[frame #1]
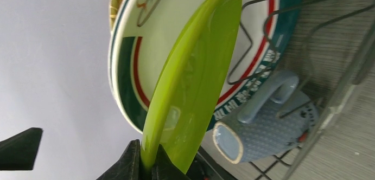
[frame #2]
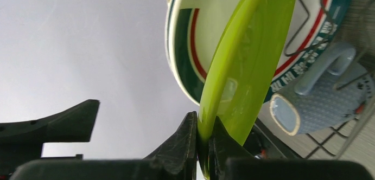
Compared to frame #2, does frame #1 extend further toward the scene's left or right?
right
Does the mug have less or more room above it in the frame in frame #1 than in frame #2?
more
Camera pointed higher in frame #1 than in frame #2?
yes
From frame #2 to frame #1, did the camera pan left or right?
right
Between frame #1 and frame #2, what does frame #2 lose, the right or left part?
right
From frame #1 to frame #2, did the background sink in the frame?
no
